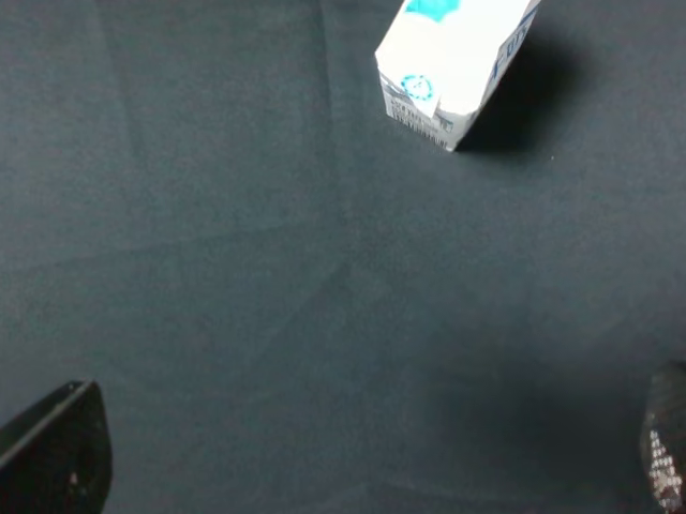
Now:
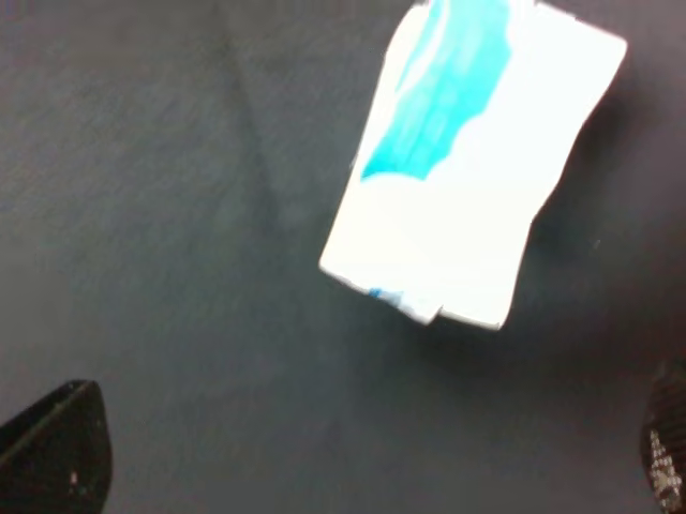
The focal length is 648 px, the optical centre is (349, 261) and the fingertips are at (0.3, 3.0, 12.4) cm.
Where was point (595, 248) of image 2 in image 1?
[550, 160]
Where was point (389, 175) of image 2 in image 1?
[420, 15]
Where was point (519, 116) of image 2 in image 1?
out of view
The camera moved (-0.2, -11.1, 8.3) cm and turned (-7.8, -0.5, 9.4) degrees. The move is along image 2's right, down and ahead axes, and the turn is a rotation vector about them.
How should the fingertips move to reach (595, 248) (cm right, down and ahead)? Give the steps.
Match in image 1: (550, 160)
Lens distortion: small
With the camera's turn undone = (550, 160) rotated by (7.8, 0.5, -9.4) degrees = (536, 33)
Parallax in y = 33 - 248 = -215 px
Pixels from centre = 33 - 261 = -228 px
Depth = (focal length * move down - pixels from centre * move ahead) / parallax = (648 * (-11.1) - (-228) * 8.3) / (-215) = (-7192.8 - (-1892.4)) / (-215) = -5300.4 / (-215) = 24.7 cm
Right of the camera = (x - centre x) * depth / focal length = (595 - 349) * 24.7 / 648 = 9.4 cm
Down from the camera = (y - centre y) * depth / focal length = (248 - 261) * 24.7 / 648 = -0.5 cm
Offset = (right, down, depth) - fingertips = (9.4, -0.5, 24.7) - (0.3, 3.0, 12.4) = (9.1, -3.5, 12.3) cm
Would closing now pinch that exact spot? no
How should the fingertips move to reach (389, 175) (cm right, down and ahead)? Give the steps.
Match in image 1: (420, 15)
Lens distortion: small
With the camera's turn undone = (420, 15) rotated by (7.8, 0.5, -9.4) degrees = (379, -102)
Parallax in y = -102 - 175 = -277 px
Pixels from centre = -102 - 261 = -363 px
Depth = (focal length * move down - pixels from centre * move ahead) / parallax = (648 * (-11.1) - (-363) * 8.3) / (-277) = (-7192.8 - (-3012.9)) / (-277) = -4179.9 / (-277) = 15.1 cm
Right of the camera = (x - centre x) * depth / focal length = (389 - 349) * 15.1 / 648 = 0.9 cm
Down from the camera = (y - centre y) * depth / focal length = (175 - 261) * 15.1 / 648 = -2.0 cm
Offset = (right, down, depth) - fingertips = (0.9, -2.0, 15.1) - (0.3, 3.0, 12.4) = (0.6, -5.0, 2.7) cm
Would closing now pinch that exact spot? no
